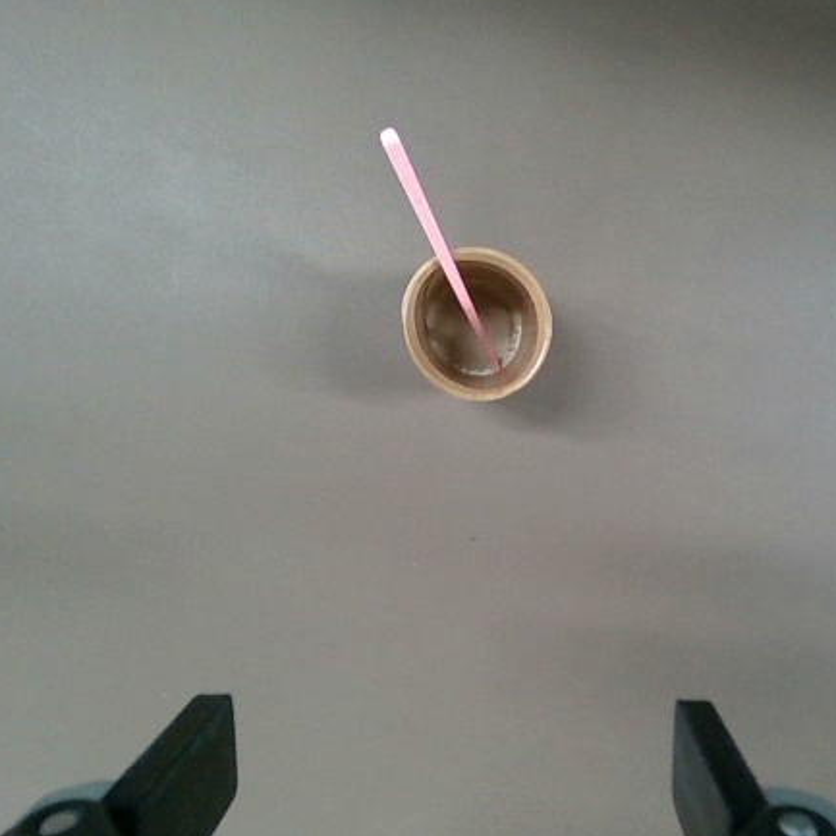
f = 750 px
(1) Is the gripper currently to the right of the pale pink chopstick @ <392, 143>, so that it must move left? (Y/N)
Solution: Y.
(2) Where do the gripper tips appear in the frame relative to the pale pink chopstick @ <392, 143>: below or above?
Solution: Below.
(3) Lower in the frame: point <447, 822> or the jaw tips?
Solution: Point <447, 822>.
